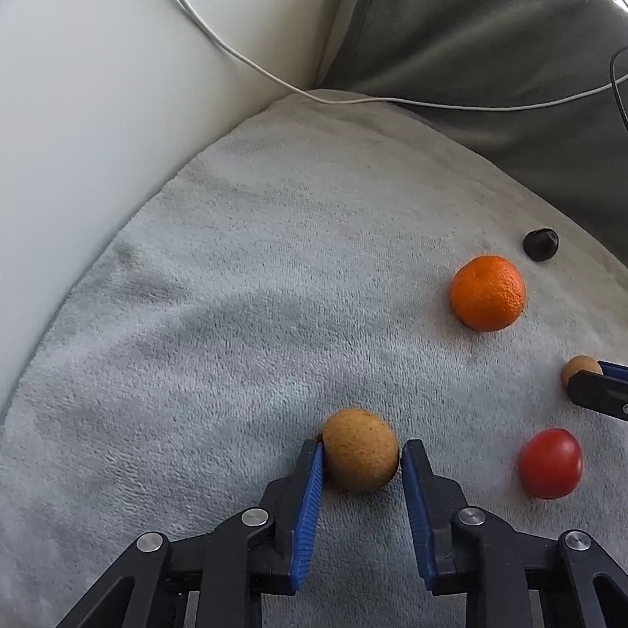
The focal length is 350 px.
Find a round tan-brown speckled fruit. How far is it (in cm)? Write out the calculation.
Position in the image: (359, 442)
Edges: (353, 409), (367, 491)
Size in the image = sqrt((367 - 353)**2 + (491 - 409)**2) = 83 px
Real size ~ 2.8 cm
Distance = focal length * real size / size in the image = 350 * 2.8 / 83 = 11.8 cm
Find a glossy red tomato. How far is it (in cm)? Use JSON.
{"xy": [550, 465], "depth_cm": 13.1}
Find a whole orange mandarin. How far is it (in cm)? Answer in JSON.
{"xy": [486, 289], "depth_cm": 14.8}
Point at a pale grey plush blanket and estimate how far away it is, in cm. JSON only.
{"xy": [276, 292], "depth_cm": 14.3}
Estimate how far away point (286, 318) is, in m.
0.140
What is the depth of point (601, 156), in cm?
21.6
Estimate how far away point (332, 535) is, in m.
0.112
